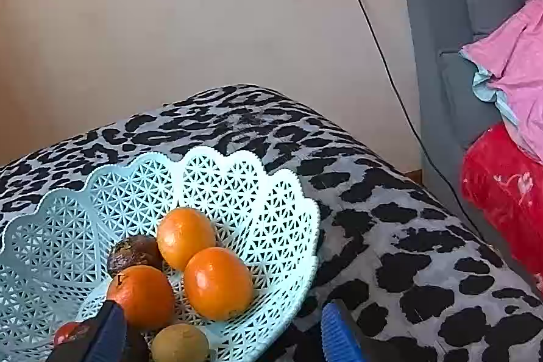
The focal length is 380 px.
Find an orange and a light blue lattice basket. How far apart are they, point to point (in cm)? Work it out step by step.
Orange: at (219, 287), depth ≈ 19.1 cm
Light blue lattice basket: at (46, 279), depth ≈ 24.4 cm
Difference in the image plane ≈ 12.3 cm
Depth difference = 24.4 − 19.1 = 5.3 cm
Straight-line distance = √(difference in the image plane² + depth difference²) = √(12.3² + 5.3²) = 13.4 cm
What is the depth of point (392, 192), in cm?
25.7
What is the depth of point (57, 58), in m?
1.117
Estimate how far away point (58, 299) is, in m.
0.240
